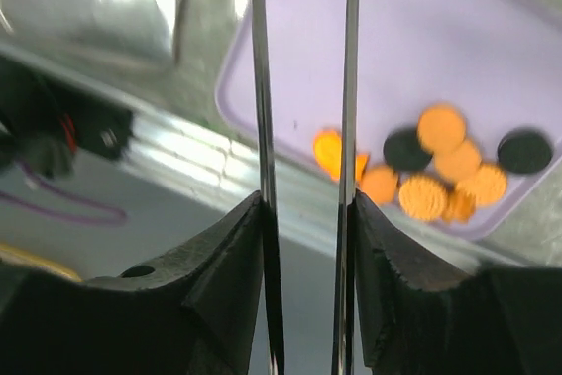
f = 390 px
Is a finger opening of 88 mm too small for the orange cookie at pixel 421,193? No.
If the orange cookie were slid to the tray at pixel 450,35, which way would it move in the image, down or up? up
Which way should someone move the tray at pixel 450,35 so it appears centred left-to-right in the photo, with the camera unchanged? left
